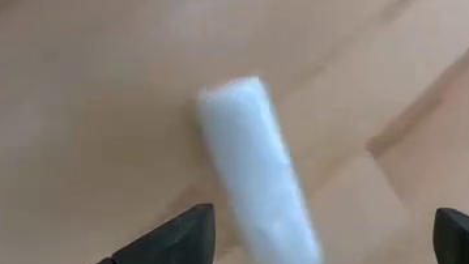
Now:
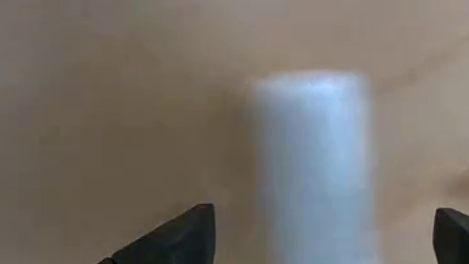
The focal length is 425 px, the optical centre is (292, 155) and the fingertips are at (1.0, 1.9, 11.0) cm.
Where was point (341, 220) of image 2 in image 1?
[285, 186]
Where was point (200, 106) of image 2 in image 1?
[165, 117]
